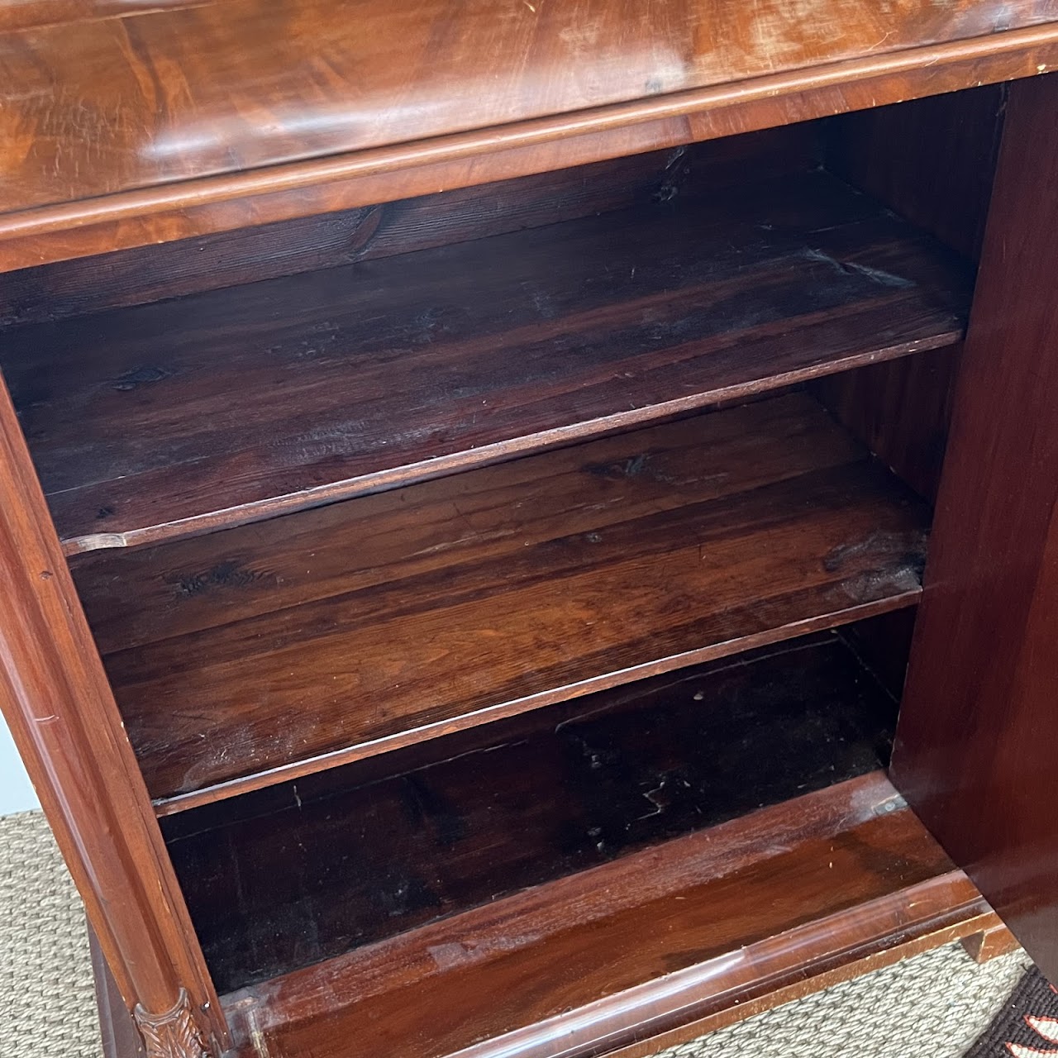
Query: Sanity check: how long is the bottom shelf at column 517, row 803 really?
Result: 77 centimetres.
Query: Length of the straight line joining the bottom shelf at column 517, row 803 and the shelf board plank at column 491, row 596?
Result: 30 centimetres.
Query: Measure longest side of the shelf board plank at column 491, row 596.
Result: 77 centimetres.
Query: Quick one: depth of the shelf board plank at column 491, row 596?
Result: 164 centimetres.
